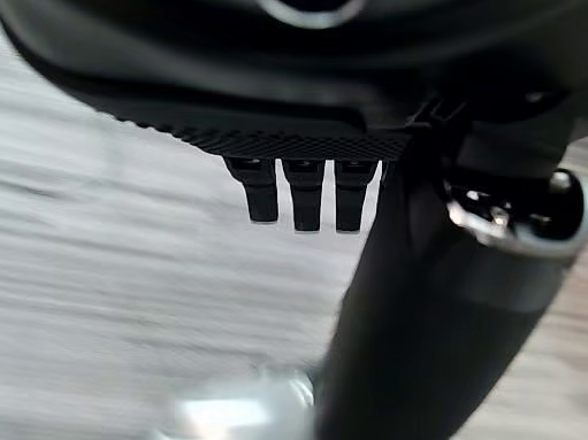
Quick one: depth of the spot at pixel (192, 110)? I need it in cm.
approximately 6.5 cm
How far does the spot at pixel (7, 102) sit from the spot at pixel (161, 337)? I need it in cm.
approximately 48.5 cm
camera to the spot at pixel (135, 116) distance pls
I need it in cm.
approximately 6.7 cm
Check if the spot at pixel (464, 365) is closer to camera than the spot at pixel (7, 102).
yes
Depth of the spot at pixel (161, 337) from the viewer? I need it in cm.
approximately 52.8 cm
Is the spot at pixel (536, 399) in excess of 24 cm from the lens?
yes
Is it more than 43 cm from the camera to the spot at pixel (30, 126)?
yes
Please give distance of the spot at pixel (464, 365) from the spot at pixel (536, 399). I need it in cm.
approximately 63.1 cm
